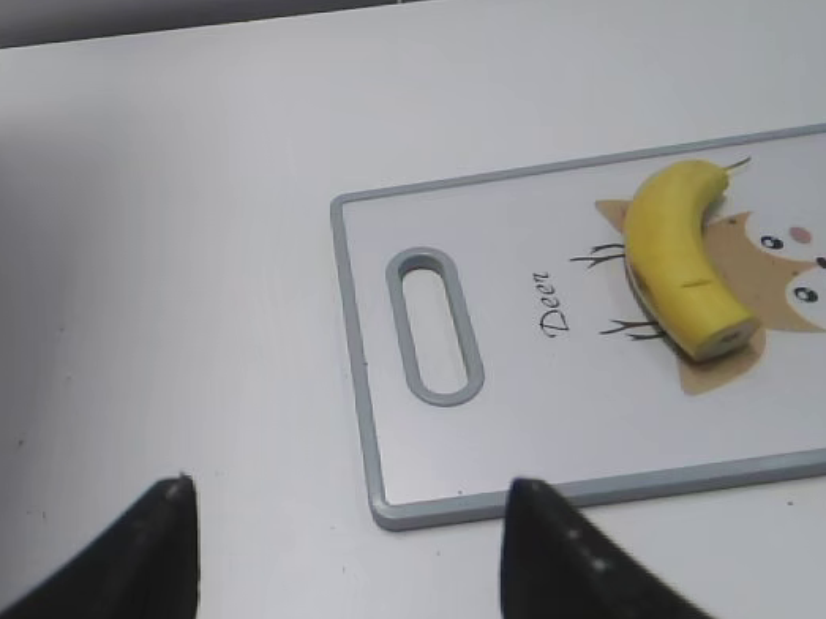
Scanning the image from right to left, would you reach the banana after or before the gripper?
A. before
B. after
A
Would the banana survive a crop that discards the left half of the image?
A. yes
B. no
A
